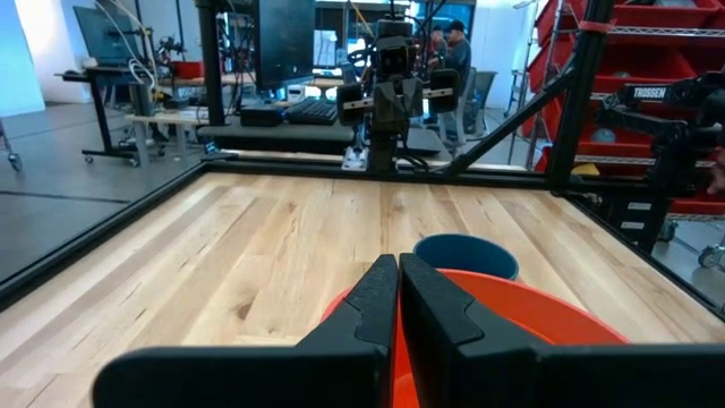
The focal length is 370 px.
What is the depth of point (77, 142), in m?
4.434
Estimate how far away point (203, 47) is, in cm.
107.5
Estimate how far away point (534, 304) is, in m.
0.215
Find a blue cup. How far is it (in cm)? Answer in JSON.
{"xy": [451, 251], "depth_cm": 31.5}
